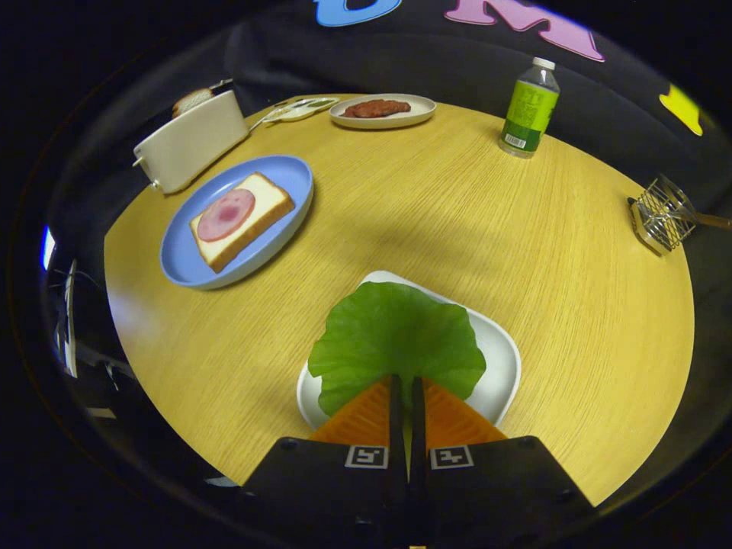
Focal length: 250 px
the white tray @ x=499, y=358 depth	15.5 centimeters
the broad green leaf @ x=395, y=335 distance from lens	15.6 centimeters
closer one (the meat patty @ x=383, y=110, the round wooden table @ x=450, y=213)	the round wooden table
